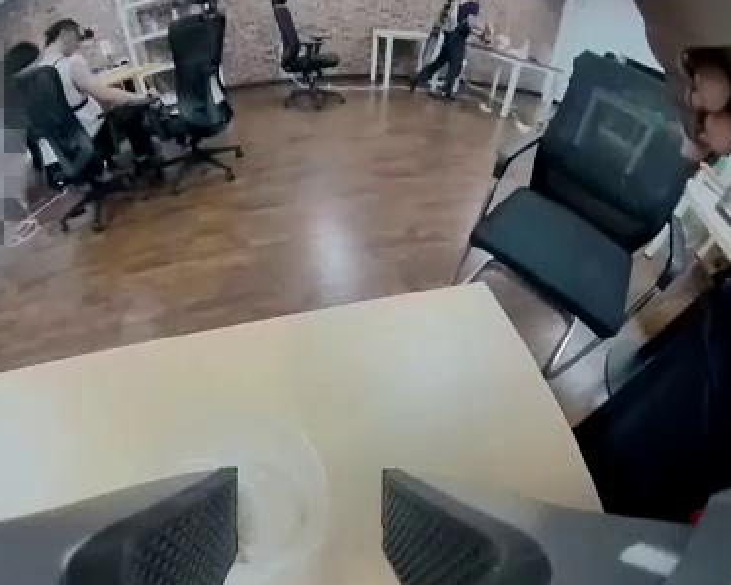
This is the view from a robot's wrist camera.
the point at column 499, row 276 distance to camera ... 141.6 centimetres
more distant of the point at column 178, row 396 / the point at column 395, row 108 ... the point at column 395, row 108
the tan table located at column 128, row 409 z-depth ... 13.8 centimetres
